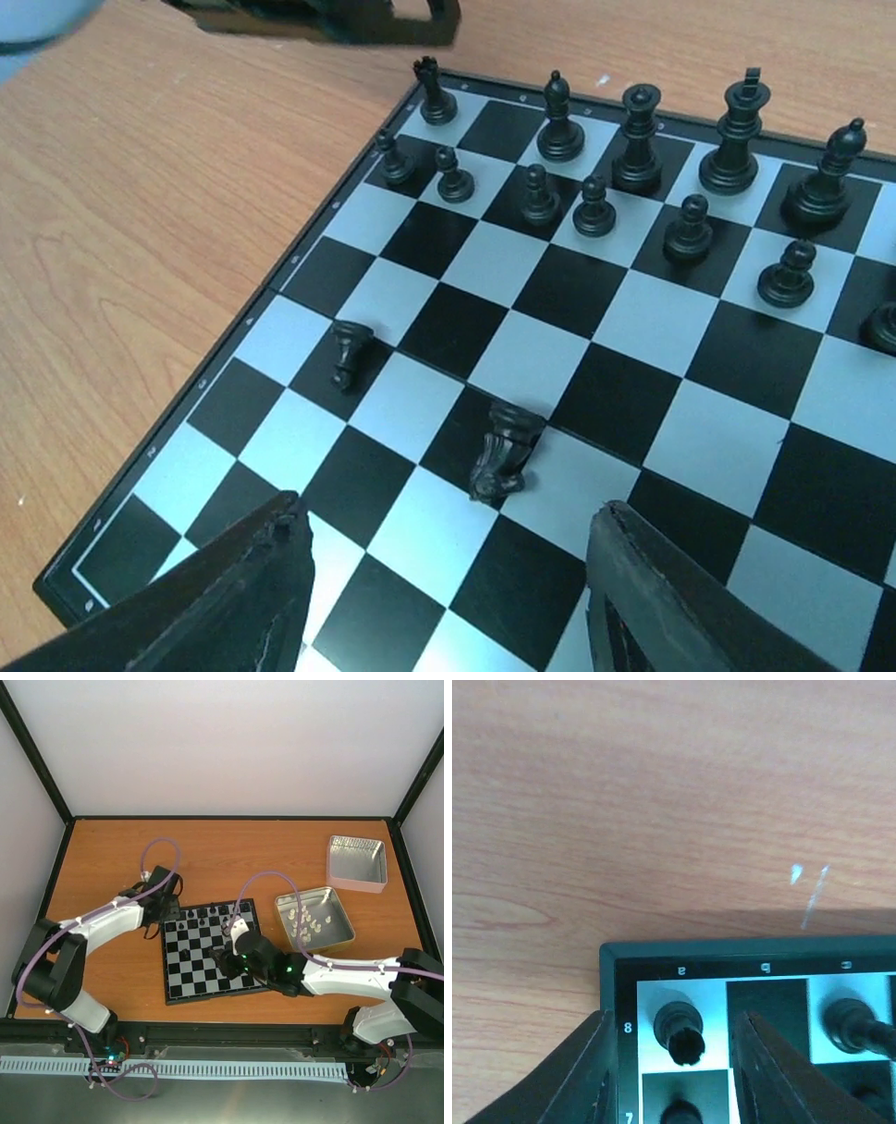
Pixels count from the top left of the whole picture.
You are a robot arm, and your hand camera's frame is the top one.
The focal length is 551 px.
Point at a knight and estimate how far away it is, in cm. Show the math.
Pixel: (501, 451)
Endpoints: (491, 503), (520, 408)
Size in pixels = √((520 − 491)² + (503 − 408)²) = 99 px
Actual size ≈ 3.1 cm
Depth = focal length × actual size / size in pixels = 551 × 3.1 / 99 = 17.3 cm
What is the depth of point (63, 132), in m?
0.37
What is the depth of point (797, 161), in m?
0.20
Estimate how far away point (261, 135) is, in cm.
31.3
